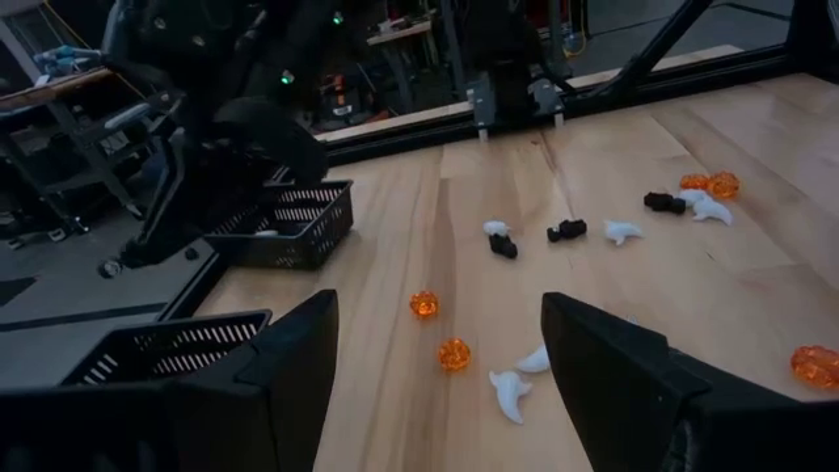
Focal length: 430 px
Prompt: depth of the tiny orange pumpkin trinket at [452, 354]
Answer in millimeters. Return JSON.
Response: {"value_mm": 302}

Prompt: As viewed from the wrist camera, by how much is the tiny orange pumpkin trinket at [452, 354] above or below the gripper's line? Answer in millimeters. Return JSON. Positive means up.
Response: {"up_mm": -124}

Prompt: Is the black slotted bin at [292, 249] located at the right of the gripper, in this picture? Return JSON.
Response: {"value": false}

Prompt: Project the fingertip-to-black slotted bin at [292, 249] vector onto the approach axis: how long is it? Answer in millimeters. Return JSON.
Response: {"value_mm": 300}

